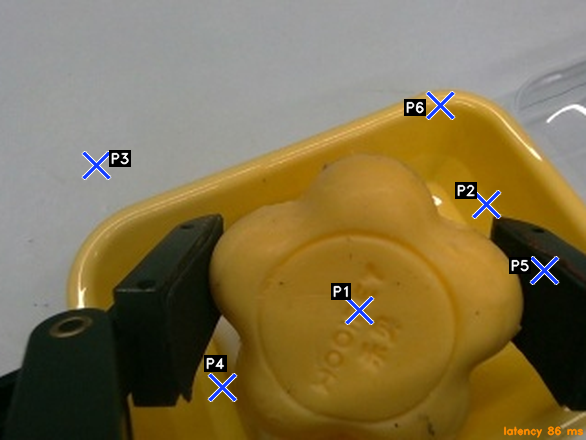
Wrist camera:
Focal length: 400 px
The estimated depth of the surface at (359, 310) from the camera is 6.6 centimetres.
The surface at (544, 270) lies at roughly 7.4 centimetres from the camera.
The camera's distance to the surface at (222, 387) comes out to 11.6 centimetres.
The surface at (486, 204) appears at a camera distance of 12.1 centimetres.
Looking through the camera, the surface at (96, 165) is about 15.8 centimetres away.
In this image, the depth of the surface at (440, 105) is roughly 11.5 centimetres.
